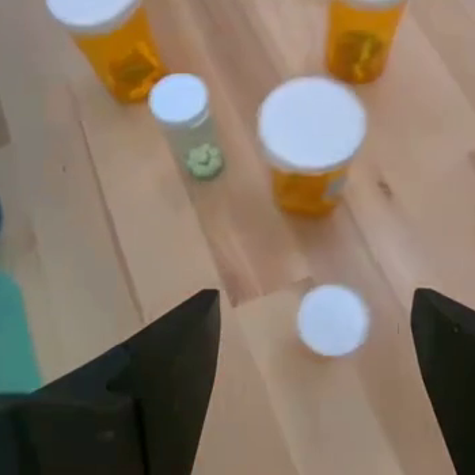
- TCP line-up move for the small amber medicine bottle at <98, 11>: 0.093 m left, 0.081 m up
- Euclidean distance to the white cap at <312, 113> from fingertips: 0.100 m
- the small amber medicine bottle at <98, 11> camera range: 0.205 m
